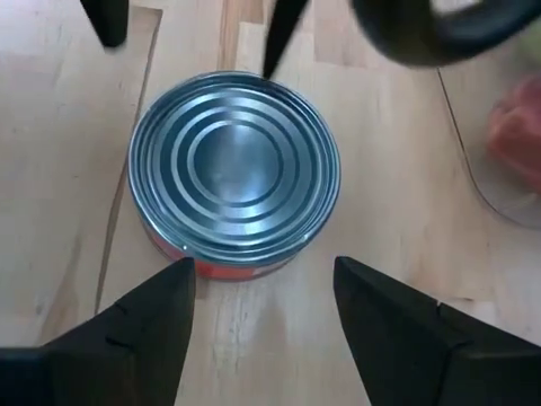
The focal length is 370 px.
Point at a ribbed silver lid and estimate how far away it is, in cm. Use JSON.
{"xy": [233, 169], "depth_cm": 13.6}
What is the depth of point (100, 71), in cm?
18.8
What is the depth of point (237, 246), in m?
0.12
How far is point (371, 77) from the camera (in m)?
0.21
